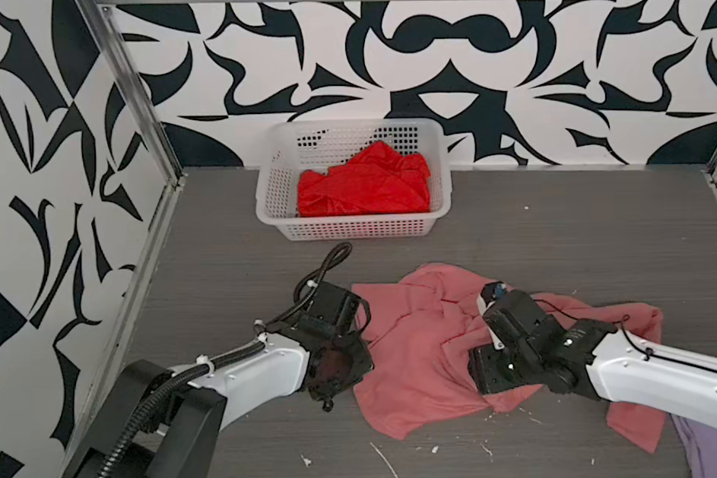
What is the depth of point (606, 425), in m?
0.877
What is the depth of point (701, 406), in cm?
52.0
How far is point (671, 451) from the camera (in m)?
0.862
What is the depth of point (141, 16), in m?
1.022
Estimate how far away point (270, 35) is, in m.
1.048
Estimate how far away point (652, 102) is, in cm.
115.8
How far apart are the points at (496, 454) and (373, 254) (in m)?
0.422
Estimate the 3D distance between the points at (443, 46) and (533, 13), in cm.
16.8
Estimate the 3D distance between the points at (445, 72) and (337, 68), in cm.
20.8
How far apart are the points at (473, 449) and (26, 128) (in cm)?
80.4
